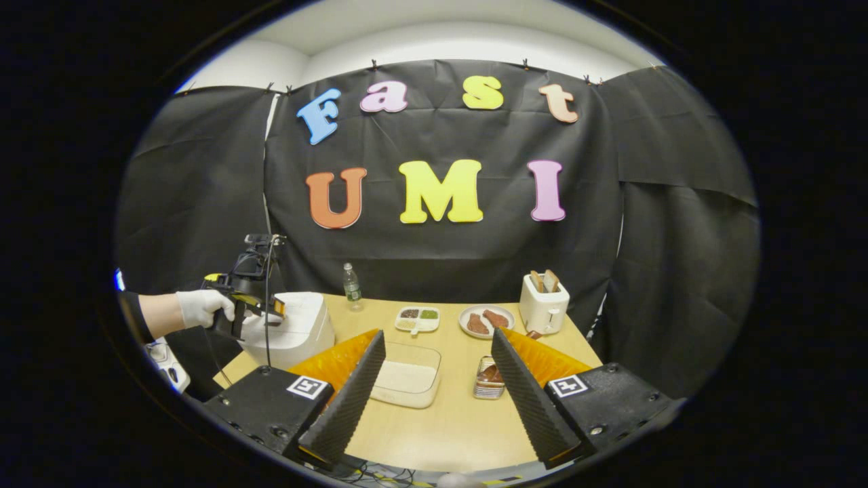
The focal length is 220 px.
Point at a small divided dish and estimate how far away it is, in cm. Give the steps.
Location: (417, 319)
Endpoints: (395, 321), (439, 321)
Size in the image = 439 - 395 = 44 px
Physical size: about 15.9 cm
Distance from the camera = focal length * physical size / size in the image = 220 * 15.9 / 44 = 79.5 cm
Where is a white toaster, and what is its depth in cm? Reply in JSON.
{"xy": [540, 306], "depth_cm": 58.7}
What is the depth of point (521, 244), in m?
0.924
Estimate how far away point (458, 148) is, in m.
0.866
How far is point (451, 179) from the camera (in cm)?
90.2
